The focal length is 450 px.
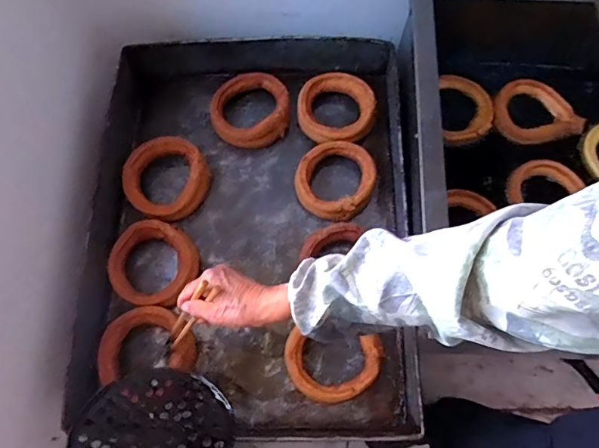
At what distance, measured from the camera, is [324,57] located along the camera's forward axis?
3.249 feet

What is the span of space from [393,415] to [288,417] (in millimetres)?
192

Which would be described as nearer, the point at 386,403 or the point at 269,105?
the point at 386,403

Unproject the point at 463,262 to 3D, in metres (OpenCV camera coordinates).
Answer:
(0.136, 0.032, 0.369)

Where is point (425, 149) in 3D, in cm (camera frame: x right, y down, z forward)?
(20.5, -12.1, 73.2)

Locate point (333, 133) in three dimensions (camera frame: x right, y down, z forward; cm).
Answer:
(7.0, -18.8, 93.1)

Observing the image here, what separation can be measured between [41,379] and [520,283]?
3.847 feet

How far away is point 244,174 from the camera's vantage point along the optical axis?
37.17 inches

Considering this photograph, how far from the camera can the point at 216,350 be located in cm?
85.1

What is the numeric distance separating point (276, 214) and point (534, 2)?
62.9cm

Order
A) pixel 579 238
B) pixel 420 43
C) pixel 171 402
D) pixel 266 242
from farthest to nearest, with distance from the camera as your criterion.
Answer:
pixel 266 242, pixel 420 43, pixel 171 402, pixel 579 238

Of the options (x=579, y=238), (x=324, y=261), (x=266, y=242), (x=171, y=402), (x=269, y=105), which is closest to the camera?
(x=579, y=238)

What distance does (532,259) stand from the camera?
32.7cm

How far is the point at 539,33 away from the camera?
2.990 feet

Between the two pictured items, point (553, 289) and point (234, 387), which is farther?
point (234, 387)

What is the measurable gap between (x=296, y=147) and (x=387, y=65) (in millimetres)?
263

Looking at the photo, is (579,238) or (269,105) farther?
(269,105)

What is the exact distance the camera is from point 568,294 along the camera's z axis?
310 mm

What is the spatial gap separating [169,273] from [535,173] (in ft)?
2.547

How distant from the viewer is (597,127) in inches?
37.99

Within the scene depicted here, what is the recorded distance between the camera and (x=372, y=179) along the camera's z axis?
878mm

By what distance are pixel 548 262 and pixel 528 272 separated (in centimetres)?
1.8

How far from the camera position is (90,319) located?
1.011m
